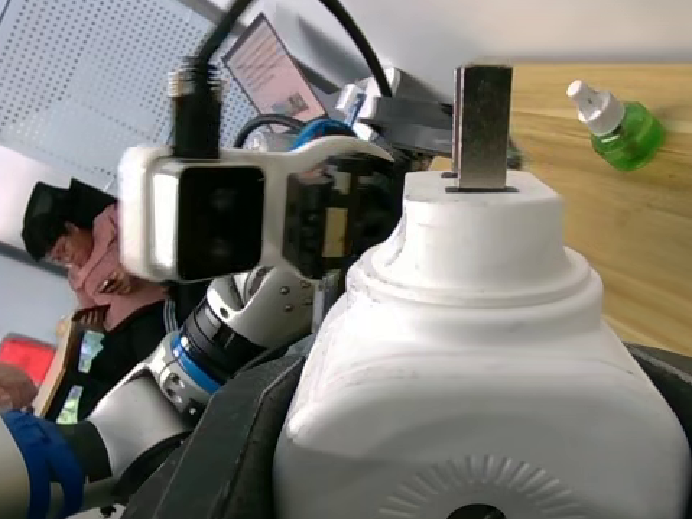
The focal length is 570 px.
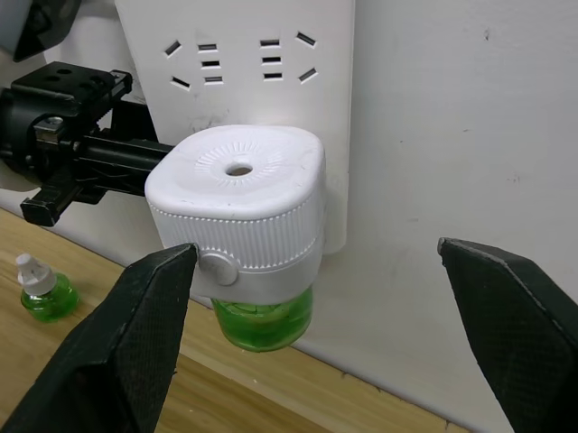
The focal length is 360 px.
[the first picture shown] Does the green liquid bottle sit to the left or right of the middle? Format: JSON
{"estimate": "right"}
